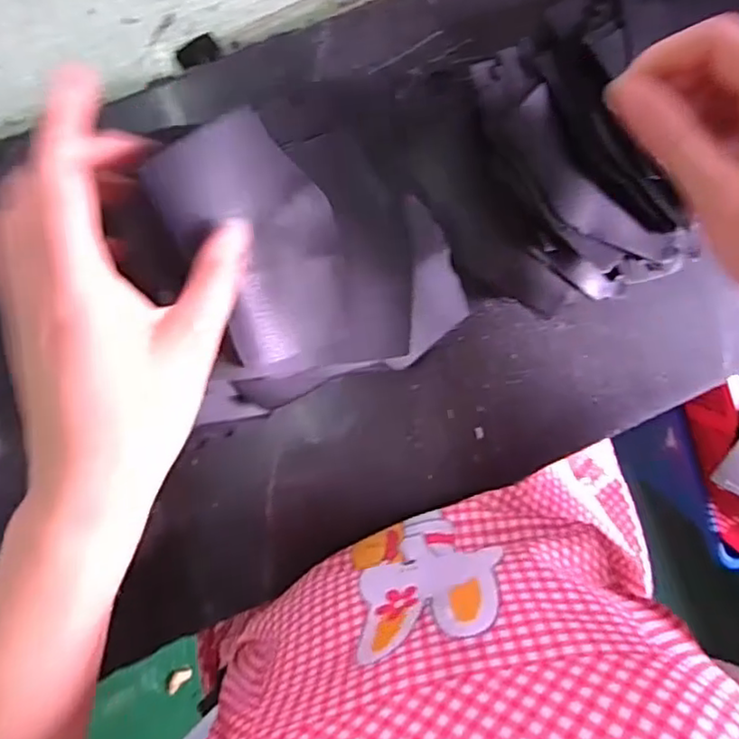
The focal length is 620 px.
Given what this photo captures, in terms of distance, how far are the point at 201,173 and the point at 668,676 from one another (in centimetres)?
25.3

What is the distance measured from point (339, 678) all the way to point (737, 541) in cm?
60.5

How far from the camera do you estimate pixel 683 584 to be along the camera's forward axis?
45.10 inches

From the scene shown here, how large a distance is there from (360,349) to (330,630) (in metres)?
0.128

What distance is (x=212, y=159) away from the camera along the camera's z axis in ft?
0.833

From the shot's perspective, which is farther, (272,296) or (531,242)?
(531,242)

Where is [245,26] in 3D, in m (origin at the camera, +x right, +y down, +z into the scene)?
(-0.077, -0.213, 0.355)

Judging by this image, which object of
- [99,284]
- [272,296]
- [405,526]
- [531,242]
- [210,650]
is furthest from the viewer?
[210,650]

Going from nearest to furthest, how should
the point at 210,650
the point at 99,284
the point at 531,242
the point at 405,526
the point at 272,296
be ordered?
the point at 99,284 → the point at 272,296 → the point at 531,242 → the point at 405,526 → the point at 210,650

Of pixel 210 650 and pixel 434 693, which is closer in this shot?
pixel 434 693

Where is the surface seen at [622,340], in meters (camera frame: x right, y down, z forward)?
(0.158, -0.021, 0.376)

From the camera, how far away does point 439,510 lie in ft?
1.226

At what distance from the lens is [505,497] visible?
1.260 feet

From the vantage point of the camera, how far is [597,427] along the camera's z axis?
1.276ft

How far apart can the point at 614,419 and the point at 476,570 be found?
0.491 ft

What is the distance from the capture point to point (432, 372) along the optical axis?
0.374 meters

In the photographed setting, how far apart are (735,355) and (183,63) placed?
15.24 inches

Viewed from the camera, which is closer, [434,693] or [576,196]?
[434,693]

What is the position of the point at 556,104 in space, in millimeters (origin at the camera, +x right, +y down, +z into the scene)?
(103, -144, 308)

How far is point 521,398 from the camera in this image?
38.0cm

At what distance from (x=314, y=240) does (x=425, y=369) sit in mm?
113

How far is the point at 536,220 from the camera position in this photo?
1.053ft

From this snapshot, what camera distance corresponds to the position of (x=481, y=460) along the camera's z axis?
38.4cm
